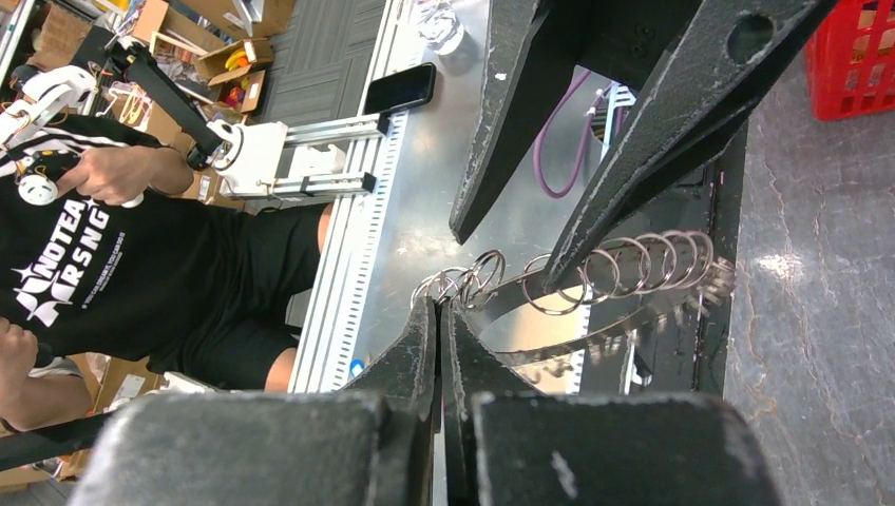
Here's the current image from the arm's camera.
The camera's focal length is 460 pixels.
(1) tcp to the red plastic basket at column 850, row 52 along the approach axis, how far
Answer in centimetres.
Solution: 25.6 centimetres
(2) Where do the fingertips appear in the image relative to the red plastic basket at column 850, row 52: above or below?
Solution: below
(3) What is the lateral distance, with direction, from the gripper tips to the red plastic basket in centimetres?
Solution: right 31.5 centimetres
